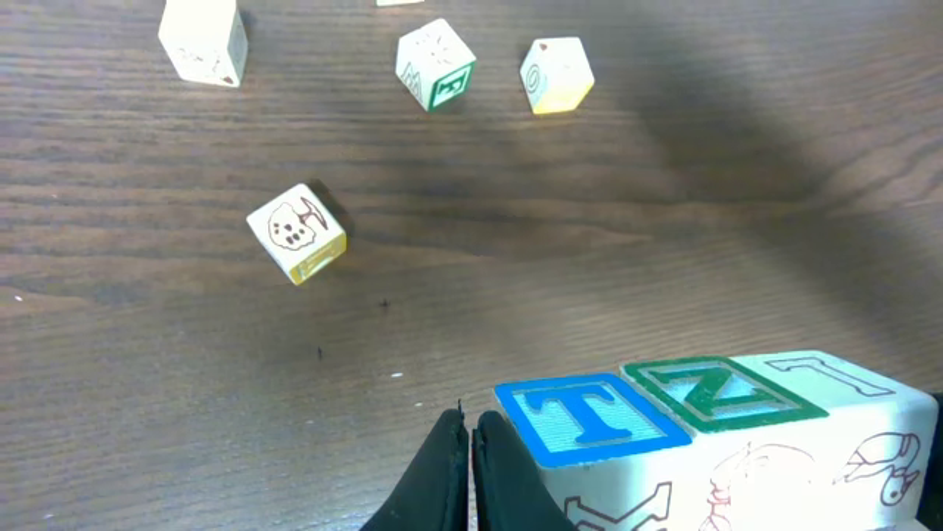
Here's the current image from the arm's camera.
What's farther from the viewpoint: the yellowish-white printed cube at [557, 78] or the brown drawing at [889, 450]?
1. the brown drawing 2. the yellowish-white printed cube
2.
Check whether the width of the yellowish-white printed cube at [557, 78] is under 2 centimeters.
1. Yes 2. No
2.
What's the actual width across the whitish block at [299, 233]?
1. 1.6 centimeters 2. 3.1 centimeters
2.
What's the depth to the whitish block at [299, 233]?
1. 10.5 centimeters 2. 21.0 centimeters
2.
